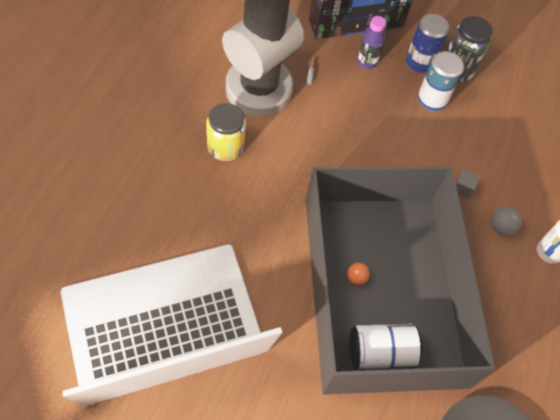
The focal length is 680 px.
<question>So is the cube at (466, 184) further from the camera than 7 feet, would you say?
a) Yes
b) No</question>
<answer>b</answer>
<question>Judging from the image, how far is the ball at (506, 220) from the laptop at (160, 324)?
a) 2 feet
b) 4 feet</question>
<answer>a</answer>
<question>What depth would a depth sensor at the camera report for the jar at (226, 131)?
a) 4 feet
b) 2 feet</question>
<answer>a</answer>
